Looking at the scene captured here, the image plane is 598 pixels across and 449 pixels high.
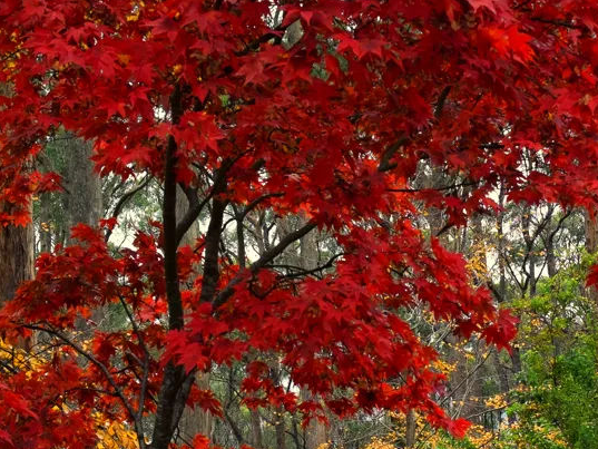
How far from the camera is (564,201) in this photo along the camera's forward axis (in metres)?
3.79

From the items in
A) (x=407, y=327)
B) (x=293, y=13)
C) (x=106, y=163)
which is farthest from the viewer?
(x=407, y=327)

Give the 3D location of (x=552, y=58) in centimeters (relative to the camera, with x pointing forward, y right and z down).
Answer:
(337, 81, -53)

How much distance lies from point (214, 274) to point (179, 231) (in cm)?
21

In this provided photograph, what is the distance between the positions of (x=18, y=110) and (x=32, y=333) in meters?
2.97

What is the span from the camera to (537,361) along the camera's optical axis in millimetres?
10636

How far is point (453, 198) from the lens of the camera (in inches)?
164

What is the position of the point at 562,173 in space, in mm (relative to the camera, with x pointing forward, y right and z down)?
(3930, 986, -192)

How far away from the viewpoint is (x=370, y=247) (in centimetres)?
353

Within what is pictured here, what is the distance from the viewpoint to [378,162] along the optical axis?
3.97 m

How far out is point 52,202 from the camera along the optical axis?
80.2 ft

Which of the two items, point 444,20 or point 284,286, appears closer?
point 444,20

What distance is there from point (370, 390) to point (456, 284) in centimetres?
65

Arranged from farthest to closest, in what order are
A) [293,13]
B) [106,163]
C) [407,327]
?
[407,327] → [106,163] → [293,13]

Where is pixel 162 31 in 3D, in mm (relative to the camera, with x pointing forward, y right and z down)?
(3198, -391, -560)

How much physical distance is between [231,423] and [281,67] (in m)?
10.5

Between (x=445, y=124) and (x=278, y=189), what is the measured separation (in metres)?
0.65

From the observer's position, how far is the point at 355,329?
11.2 feet

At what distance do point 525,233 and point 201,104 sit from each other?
21.1 m

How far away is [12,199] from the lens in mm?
4985

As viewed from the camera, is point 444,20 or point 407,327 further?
point 407,327

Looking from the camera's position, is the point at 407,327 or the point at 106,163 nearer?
the point at 106,163

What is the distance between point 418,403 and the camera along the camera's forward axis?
4.45m
